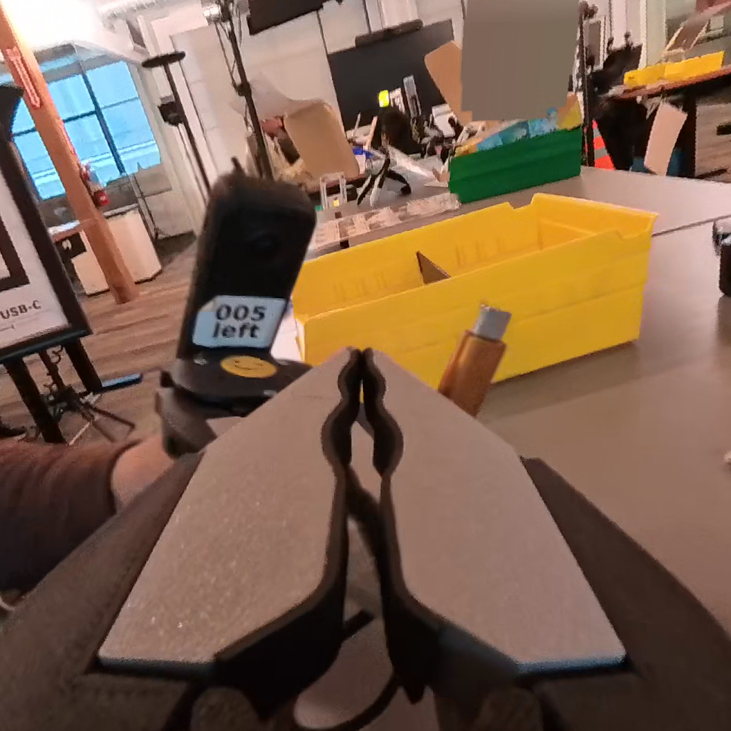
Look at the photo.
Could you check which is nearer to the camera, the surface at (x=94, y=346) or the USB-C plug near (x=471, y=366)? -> the USB-C plug near (x=471, y=366)
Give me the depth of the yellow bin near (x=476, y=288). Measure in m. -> 0.426 meters
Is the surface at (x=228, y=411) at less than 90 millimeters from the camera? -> no
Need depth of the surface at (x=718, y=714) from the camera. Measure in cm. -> 5.7 centimeters
